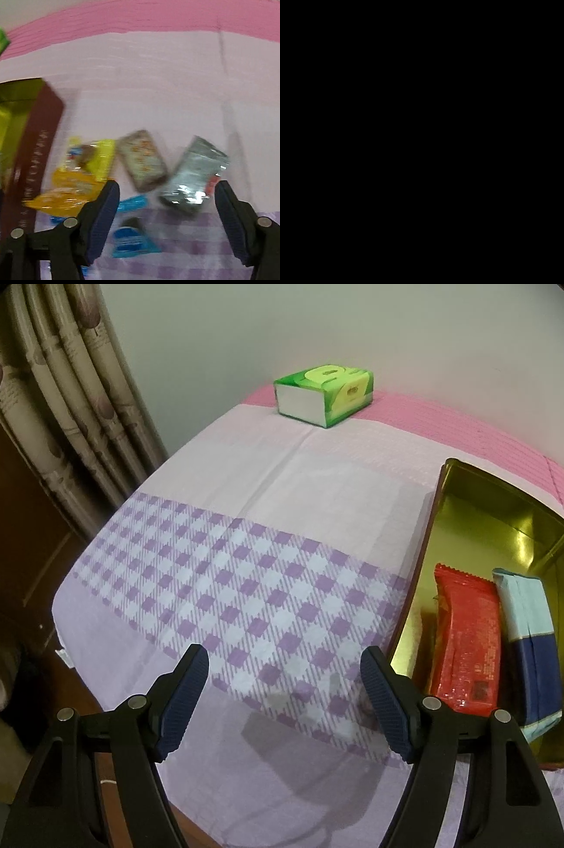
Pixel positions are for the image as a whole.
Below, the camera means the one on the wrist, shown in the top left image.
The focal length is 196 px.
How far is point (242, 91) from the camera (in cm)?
21.2
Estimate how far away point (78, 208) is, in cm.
13.8
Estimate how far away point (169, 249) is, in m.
0.147
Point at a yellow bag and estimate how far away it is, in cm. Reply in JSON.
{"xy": [79, 176], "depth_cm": 16.3}
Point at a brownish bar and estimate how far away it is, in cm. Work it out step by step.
Position in the image: (143, 159)
Endpoints: (128, 134), (156, 187)
Span in the image = sqrt((156 - 128)^2 + (187 - 134)^2) = 60 px
True span ≈ 5.3 cm
Depth = focal length * true span / span in the image = 196 * 5.3 / 60 = 17.3 cm
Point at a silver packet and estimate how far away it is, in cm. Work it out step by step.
Position in the image: (193, 172)
Endpoints: (176, 166), (207, 186)
Span in the image = sqrt((207 - 176)^2 + (186 - 166)^2) = 37 px
True span ≈ 2.9 cm
Depth = focal length * true span / span in the image = 196 * 2.9 / 37 = 15.4 cm
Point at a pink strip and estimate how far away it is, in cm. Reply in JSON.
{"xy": [199, 13], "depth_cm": 28.9}
